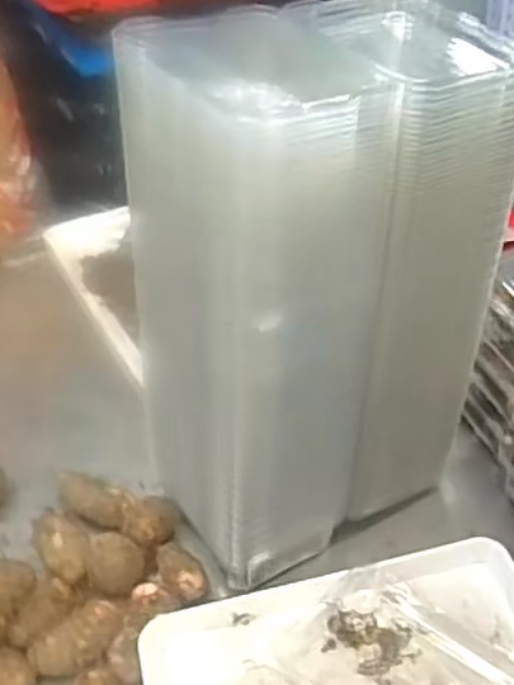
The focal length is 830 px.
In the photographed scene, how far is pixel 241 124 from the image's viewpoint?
1.723 ft

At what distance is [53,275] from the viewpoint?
123.1cm

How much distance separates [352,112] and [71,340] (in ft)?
2.277

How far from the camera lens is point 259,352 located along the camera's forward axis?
62.0 centimetres

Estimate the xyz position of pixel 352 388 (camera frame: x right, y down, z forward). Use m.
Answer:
(0.083, 0.041, 0.712)

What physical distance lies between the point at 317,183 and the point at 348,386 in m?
0.216

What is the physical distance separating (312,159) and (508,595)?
0.380m

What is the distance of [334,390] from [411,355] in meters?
0.092

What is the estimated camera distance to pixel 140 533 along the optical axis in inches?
32.42

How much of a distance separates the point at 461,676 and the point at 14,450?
0.606m

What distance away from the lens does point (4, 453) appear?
100.1 cm

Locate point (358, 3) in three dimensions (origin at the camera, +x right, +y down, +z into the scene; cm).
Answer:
(8.8, -28.2, 71.6)

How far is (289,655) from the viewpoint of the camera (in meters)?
0.618

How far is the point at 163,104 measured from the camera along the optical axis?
0.587 meters

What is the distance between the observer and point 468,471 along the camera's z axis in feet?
3.031

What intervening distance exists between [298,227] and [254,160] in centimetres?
5.7

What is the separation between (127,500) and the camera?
2.789ft

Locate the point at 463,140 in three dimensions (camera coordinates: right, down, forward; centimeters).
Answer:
(15.5, -14.9, 61.6)
